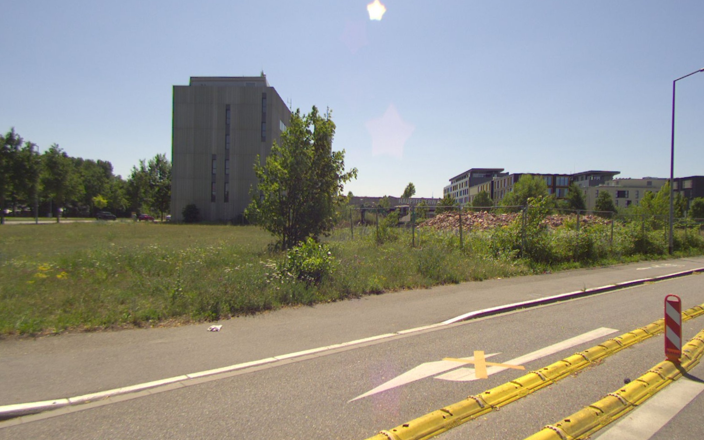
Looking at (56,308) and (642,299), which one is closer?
(56,308)

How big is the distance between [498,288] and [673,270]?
9.10 meters

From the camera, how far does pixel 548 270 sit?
1376cm

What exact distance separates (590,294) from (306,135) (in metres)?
10.6

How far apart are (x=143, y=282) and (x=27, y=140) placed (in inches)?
2211

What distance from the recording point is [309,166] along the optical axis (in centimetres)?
1628

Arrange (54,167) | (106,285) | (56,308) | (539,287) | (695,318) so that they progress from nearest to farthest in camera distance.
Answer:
(56,308)
(695,318)
(106,285)
(539,287)
(54,167)

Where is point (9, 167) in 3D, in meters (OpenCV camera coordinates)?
(-37.77, -5.54, 50.99)

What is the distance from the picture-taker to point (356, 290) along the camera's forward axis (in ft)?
29.4

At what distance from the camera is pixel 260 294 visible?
7.73 meters

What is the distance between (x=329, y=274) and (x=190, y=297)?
273cm

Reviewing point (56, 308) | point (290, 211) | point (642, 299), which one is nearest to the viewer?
point (56, 308)

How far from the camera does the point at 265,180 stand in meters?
16.8

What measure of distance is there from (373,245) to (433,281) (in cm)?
1057

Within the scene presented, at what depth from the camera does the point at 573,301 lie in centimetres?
914

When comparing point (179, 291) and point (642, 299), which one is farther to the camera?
point (642, 299)

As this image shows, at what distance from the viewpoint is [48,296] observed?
6.92m

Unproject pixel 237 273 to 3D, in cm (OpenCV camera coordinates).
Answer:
(-210, 95, 849)

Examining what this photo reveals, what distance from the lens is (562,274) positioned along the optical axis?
13.3m

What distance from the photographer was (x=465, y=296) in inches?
357

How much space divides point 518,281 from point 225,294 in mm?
7344

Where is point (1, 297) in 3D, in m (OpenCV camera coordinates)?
(-5.64, 1.20, 7.42)

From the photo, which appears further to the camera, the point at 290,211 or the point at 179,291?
the point at 290,211
